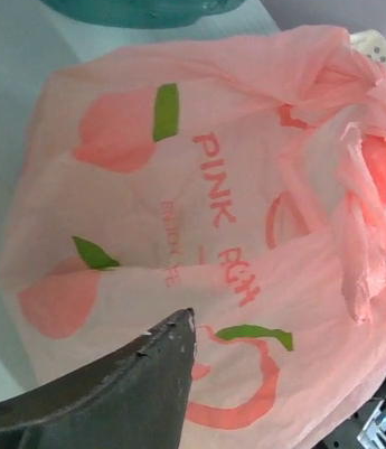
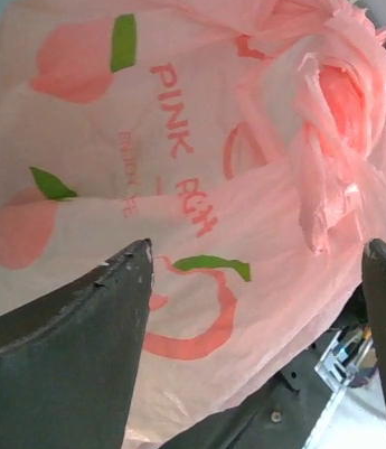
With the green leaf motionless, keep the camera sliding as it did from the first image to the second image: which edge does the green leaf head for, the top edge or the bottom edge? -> the top edge
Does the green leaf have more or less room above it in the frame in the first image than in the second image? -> more
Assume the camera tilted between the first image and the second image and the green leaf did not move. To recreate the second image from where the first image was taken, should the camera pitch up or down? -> down
